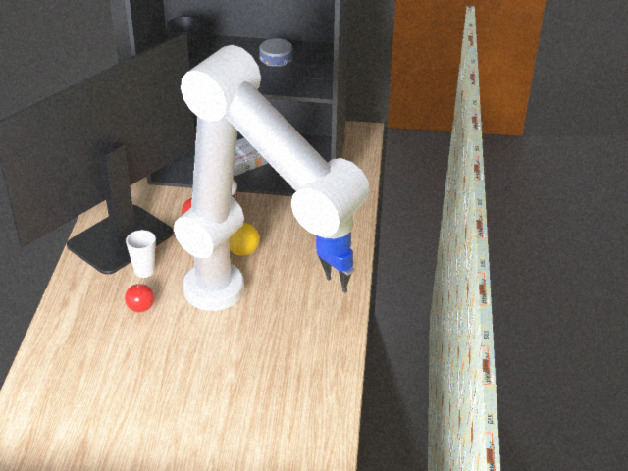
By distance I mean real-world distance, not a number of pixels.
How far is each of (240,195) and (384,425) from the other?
88.5cm

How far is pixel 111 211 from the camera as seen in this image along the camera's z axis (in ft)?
7.577

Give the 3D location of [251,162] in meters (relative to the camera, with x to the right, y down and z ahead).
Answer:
(-0.164, -0.193, 2.603)

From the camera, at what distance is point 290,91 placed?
2.371 m

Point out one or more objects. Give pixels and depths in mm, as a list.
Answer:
- monitor (98,152): 2213 mm

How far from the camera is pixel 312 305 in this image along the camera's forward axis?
223.9cm

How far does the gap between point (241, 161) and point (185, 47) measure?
0.403 m

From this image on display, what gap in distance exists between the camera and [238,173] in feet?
8.522

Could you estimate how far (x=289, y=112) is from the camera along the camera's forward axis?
8.875 ft

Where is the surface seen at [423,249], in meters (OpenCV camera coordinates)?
(0.397, 0.052, 3.583)

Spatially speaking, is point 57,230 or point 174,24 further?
point 57,230

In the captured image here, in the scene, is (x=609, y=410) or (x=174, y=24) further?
(x=609, y=410)

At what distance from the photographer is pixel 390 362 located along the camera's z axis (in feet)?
10.360

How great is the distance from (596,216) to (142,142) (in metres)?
2.054

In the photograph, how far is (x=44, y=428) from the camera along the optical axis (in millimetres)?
1964

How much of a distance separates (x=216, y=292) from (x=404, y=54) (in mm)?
2018

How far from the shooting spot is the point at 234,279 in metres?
2.253

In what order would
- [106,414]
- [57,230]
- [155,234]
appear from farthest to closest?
[57,230]
[155,234]
[106,414]
